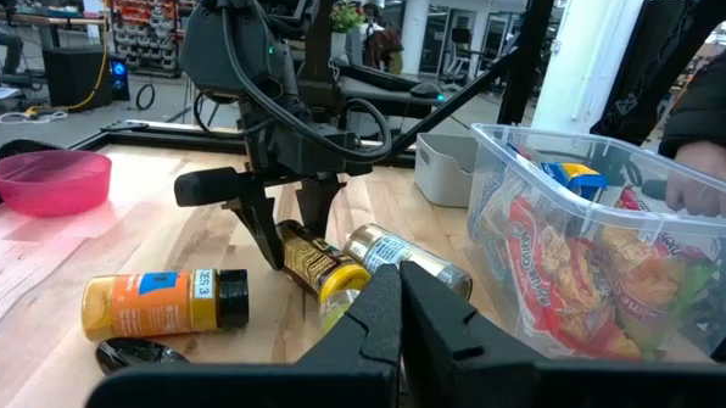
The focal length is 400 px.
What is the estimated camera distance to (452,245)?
19.74 inches

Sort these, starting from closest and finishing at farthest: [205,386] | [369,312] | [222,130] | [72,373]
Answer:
[205,386] → [369,312] → [72,373] → [222,130]

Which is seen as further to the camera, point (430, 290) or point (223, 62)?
point (223, 62)

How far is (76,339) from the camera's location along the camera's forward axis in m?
0.289

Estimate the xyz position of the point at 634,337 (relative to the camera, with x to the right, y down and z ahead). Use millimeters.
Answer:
(205, 102, 296)

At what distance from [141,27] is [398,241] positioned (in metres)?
4.545

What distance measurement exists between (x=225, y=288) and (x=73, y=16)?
4530mm

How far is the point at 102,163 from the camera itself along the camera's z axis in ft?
1.638

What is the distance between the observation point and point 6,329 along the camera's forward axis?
287mm

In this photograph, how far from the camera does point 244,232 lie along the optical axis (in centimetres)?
46.7

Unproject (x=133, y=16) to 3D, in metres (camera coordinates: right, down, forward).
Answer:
(-2.257, -1.844, 3.844)

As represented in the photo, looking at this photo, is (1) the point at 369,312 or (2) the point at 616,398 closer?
(2) the point at 616,398

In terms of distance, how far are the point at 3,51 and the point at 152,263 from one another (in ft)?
15.326

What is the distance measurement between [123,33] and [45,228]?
4352 mm

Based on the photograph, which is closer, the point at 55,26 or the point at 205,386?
the point at 205,386

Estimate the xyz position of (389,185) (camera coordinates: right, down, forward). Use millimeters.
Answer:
(44, -31, 666)

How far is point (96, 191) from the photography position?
47.5 centimetres

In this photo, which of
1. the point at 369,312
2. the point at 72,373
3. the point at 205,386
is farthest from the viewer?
the point at 72,373

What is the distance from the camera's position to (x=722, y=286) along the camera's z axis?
0.275m

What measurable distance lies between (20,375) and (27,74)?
15.255 ft

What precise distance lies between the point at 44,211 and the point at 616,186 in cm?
65.5

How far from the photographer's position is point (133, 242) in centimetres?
41.9

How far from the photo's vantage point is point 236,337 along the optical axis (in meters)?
0.306
